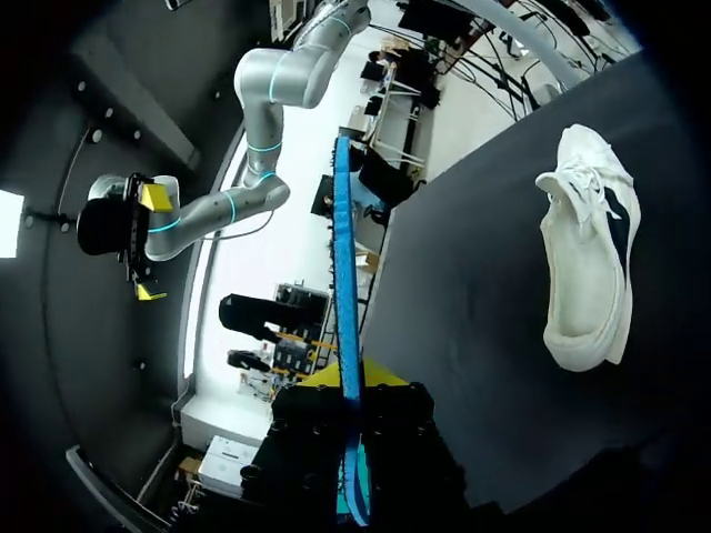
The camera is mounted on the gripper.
How far off is point (371, 227) from whoever took this picture in centimeters? Roughly is fine. -> 314
how about point (266, 414), is it farther than 700 cm from the camera -> No.
For this image, determine the depth of point (254, 235). Answer in centimeters. Roughly is fine. -> 310
how far point (287, 375) from point (266, 414)
Answer in centimeters. Roughly is fine. -> 126
How much distance separates the camera from point (233, 241) in centimeters? Roughly is fine. -> 305
Camera distance of point (287, 375) in centimeters? Roughly is fine. -> 270
